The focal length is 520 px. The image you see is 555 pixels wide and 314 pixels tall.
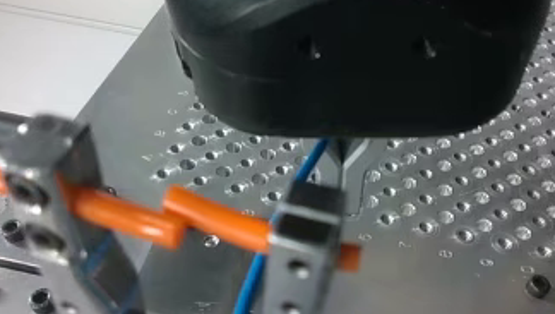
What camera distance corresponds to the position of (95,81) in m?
1.42

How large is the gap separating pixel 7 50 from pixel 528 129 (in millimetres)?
1485

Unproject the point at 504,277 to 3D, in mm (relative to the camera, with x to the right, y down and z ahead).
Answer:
(109, 58, 246)

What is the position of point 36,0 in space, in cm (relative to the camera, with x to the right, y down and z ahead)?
(-70.6, -45.7, 157.9)

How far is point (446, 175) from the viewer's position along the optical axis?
0.963 ft

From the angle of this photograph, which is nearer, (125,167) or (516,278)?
(516,278)

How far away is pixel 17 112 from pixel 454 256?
1.29m

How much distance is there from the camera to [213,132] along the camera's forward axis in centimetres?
30.3

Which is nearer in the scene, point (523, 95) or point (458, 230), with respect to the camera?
point (458, 230)

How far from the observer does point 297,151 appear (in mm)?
298

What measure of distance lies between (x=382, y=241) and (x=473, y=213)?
56 millimetres

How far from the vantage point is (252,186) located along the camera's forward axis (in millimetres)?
276

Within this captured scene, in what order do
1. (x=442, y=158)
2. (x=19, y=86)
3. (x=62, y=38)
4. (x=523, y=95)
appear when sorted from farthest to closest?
(x=62, y=38) → (x=19, y=86) → (x=523, y=95) → (x=442, y=158)

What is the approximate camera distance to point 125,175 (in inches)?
10.80

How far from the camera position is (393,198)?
0.28 metres

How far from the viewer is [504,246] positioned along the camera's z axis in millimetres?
260

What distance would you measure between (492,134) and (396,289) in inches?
5.47

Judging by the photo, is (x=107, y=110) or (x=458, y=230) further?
(x=107, y=110)

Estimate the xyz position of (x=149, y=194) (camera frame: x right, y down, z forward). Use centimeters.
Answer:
(-6.4, 1.9, 26.6)

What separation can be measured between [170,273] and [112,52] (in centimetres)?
139.7

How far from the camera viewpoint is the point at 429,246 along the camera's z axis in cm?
25.6

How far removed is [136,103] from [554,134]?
0.26 meters

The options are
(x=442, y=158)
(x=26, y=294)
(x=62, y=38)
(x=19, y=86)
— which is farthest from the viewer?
(x=62, y=38)
